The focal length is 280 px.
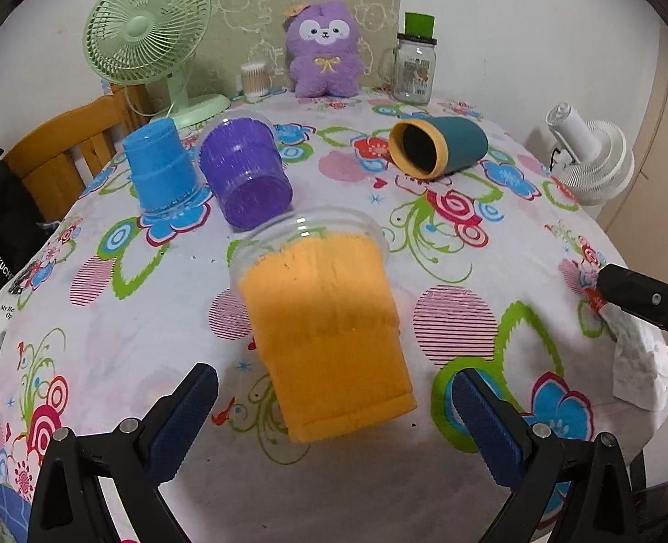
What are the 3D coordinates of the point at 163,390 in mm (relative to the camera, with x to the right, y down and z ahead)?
(-97, 66, 128)

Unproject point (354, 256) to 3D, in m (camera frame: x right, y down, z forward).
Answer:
(0.008, -0.006, 0.105)

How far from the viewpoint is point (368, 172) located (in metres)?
0.264

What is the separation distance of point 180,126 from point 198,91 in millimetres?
176

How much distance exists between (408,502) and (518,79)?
0.861 m

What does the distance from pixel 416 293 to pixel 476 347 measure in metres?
0.051

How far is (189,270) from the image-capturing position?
18.5 cm

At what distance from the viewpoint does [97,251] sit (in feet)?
0.665

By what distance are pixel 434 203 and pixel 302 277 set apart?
0.591 ft

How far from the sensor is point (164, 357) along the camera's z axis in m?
0.141

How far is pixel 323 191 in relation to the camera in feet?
0.795

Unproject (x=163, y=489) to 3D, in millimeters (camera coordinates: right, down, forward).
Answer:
(-87, 109, 91)

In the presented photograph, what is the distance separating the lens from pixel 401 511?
92mm

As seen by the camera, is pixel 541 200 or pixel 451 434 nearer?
pixel 451 434

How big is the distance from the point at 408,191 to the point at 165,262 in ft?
0.707

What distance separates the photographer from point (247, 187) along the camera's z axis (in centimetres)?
17.7

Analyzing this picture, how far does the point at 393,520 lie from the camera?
0.291 ft

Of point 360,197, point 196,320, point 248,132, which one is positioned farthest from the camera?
point 360,197

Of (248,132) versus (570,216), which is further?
(570,216)

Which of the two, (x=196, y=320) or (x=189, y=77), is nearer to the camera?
(x=196, y=320)

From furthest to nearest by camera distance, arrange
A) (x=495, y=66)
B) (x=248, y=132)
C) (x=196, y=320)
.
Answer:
(x=495, y=66), (x=248, y=132), (x=196, y=320)

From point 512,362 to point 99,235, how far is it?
372 millimetres

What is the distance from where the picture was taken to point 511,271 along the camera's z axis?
185 millimetres
